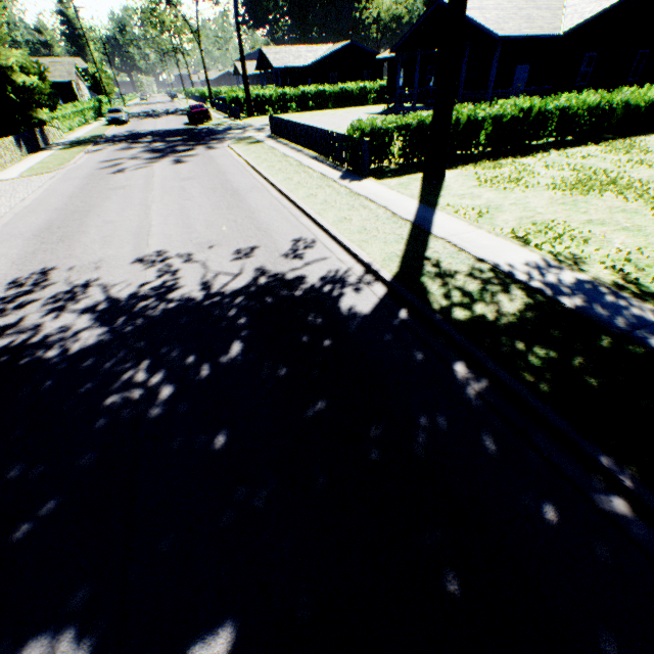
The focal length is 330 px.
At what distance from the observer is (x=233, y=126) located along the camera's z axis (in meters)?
30.0

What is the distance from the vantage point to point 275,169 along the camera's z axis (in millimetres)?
14539

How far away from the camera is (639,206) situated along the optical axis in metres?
8.91

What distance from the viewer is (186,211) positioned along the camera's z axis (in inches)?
420

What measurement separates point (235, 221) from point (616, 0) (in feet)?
86.2

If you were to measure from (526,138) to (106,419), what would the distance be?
788 inches

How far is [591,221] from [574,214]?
1.85ft

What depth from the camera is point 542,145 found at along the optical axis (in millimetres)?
15938

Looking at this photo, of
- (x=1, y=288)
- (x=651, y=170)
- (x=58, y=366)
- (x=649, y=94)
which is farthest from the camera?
(x=649, y=94)

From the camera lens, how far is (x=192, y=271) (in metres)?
7.20

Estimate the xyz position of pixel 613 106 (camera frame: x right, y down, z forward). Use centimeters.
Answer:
(1563, -1201, 1783)

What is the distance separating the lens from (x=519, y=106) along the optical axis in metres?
14.5

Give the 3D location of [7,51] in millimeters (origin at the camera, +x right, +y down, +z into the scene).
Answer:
(-20157, -17383, 20641)

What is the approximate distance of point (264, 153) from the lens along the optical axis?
17.7m

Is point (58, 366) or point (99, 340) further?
point (99, 340)

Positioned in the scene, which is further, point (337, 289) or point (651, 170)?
point (651, 170)

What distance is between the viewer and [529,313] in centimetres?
520

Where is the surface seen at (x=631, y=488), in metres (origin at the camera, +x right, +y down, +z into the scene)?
(2.81, 1.50, 3.02)

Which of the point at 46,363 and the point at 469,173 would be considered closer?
the point at 46,363

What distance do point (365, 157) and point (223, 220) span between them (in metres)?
6.35

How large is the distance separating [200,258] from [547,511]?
7.64 metres

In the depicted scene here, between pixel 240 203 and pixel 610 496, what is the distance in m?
11.3

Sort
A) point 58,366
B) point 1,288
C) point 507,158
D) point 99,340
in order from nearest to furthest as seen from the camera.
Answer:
1. point 58,366
2. point 99,340
3. point 1,288
4. point 507,158
